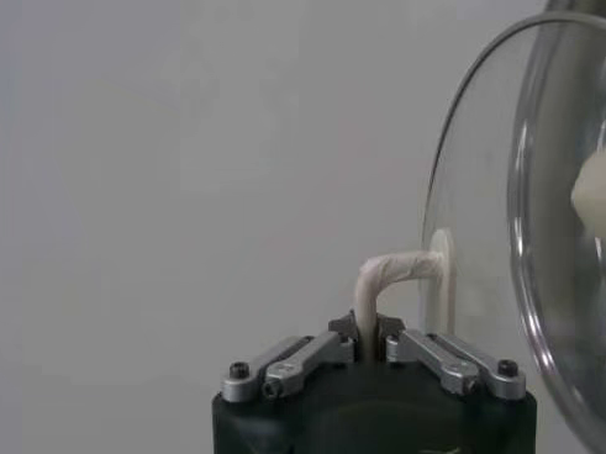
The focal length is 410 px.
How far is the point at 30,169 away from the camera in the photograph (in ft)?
1.71

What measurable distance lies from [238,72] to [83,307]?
342 millimetres

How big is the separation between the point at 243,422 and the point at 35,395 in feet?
1.64

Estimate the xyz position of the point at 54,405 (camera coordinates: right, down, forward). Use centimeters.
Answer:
(-29.3, 21.2, 50.6)

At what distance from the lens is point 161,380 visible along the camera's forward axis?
0.50 meters

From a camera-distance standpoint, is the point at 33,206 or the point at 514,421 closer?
the point at 514,421

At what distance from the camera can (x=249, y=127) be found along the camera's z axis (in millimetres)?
503

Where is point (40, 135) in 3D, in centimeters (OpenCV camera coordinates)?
(-31.7, -11.2, 52.0)

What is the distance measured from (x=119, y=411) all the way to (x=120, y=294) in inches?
5.46

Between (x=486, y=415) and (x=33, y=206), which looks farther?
(x=33, y=206)

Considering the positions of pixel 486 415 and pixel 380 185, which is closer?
pixel 486 415

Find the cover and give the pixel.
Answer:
(468, 221)

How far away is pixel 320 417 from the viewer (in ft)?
0.43

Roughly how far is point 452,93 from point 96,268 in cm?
48.3

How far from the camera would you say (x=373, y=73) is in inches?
19.37

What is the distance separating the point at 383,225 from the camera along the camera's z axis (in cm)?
49.0

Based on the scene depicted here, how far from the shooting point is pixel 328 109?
0.50m

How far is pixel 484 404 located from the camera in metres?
0.13
